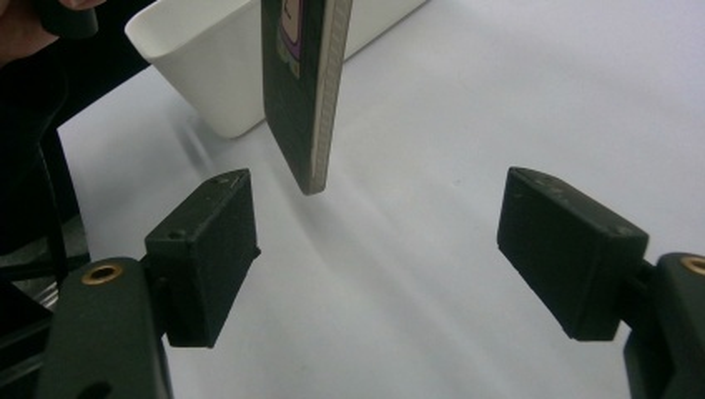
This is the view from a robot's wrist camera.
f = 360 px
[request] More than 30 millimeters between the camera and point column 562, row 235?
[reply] yes
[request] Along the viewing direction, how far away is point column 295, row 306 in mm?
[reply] Around 220 millimeters.
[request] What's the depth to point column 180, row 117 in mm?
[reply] Estimated at 369 millimeters.
